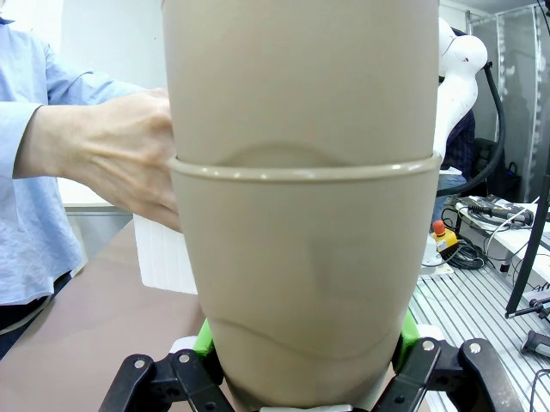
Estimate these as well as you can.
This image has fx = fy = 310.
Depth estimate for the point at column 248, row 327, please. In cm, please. The point at column 248, row 327 has a depth from the camera of 7.7cm.
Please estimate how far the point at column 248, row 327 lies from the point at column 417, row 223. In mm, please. The point at column 248, row 327 and the point at column 417, row 223 are 50mm apart.
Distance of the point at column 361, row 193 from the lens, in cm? Looking through the camera, the point at column 361, row 193 is about 6.0cm away.
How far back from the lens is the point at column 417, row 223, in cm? The z-distance from the camera to the point at column 417, row 223 is 6.9cm.
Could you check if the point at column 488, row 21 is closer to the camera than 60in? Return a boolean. false
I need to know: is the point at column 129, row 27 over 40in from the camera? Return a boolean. true
